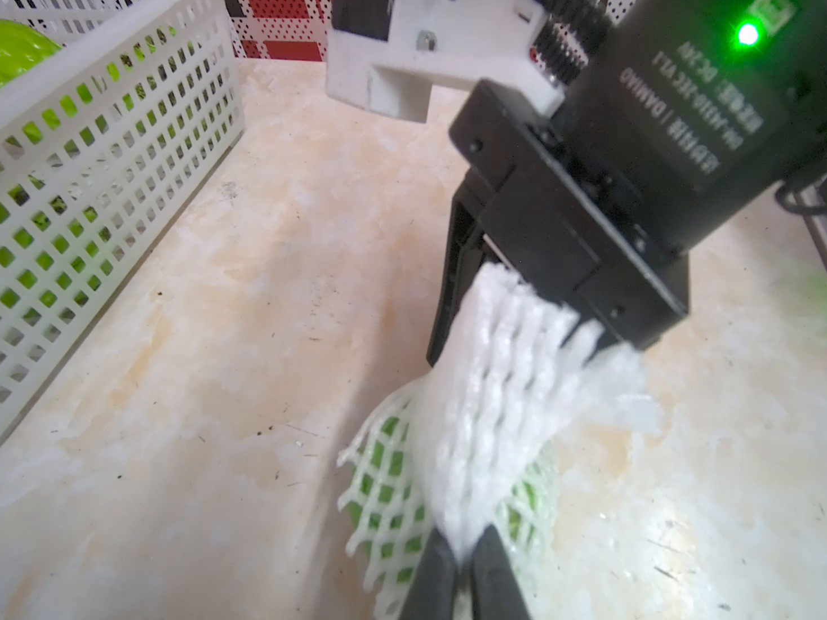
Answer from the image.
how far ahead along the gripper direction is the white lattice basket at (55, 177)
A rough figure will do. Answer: 12 centimeters
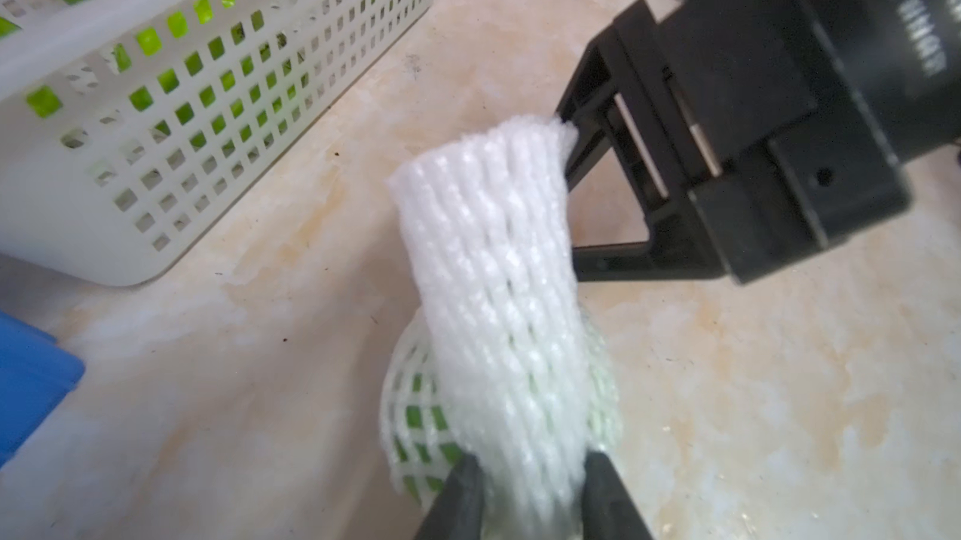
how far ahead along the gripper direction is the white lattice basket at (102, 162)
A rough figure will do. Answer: 6 centimeters
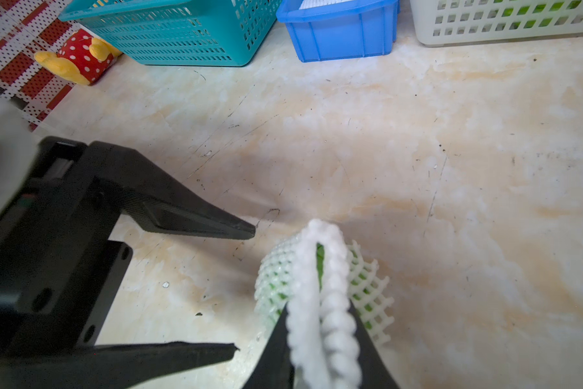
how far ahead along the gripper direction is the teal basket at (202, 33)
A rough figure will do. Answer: 27 centimeters
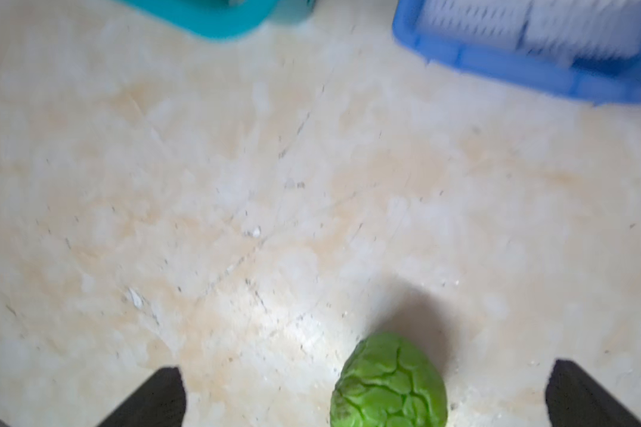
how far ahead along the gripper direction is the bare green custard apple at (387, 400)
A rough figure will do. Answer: 8 centimeters
